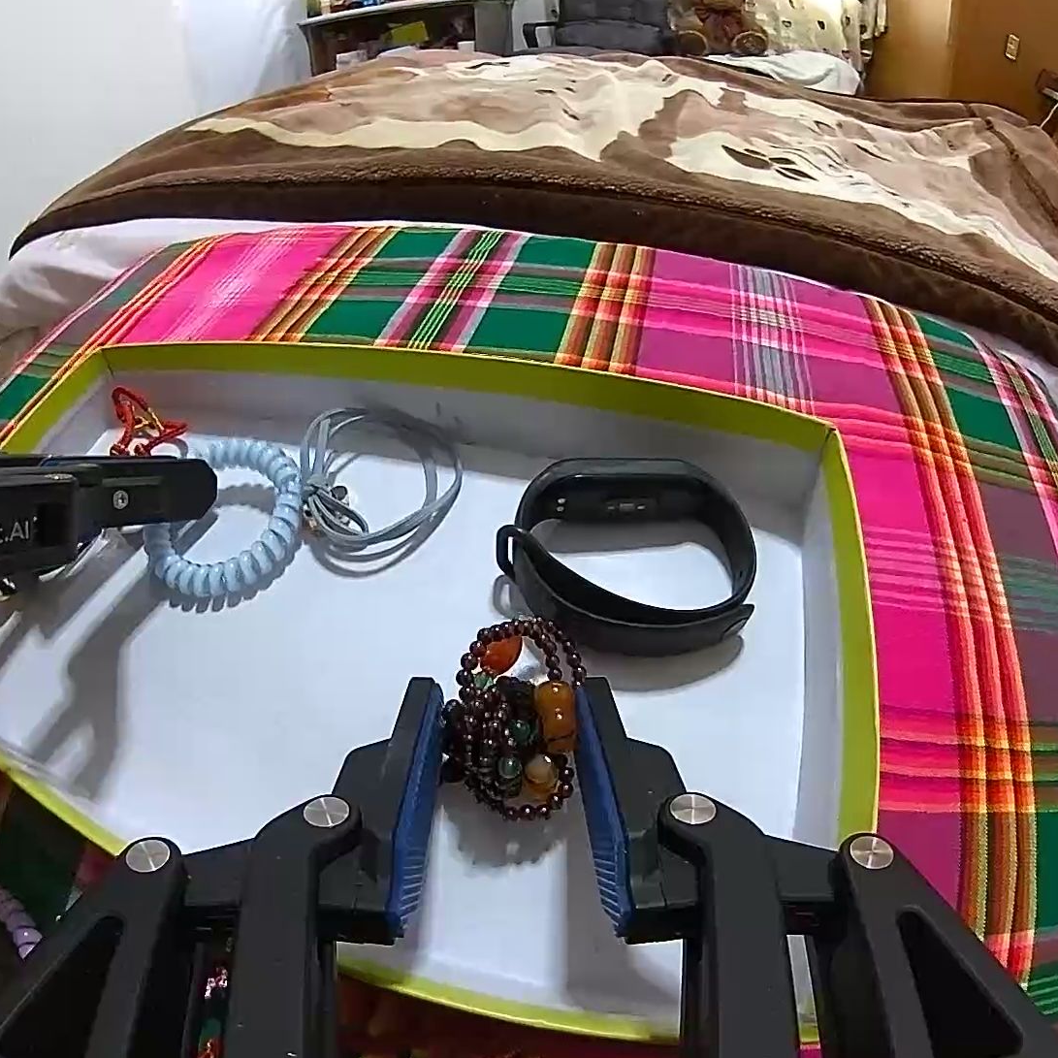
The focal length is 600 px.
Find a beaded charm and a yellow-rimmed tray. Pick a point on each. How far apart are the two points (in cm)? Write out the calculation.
Beaded charm: pixel (509, 739), depth: about 10.8 cm
Yellow-rimmed tray: pixel (138, 709), depth: about 13.7 cm
Offset in the image plane: about 10.1 cm
Depth offset = 13.7 - 10.8 = 2.9 cm
Total distance = sqrt(offset in the image plane^2 + depth offset^2) = sqrt(10.1^2 + 2.9^2) = 10.5 cm
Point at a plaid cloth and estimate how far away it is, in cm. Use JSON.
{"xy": [1005, 586], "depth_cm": 14.6}
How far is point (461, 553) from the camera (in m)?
0.164
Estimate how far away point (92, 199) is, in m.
0.486
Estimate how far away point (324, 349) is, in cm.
18.0
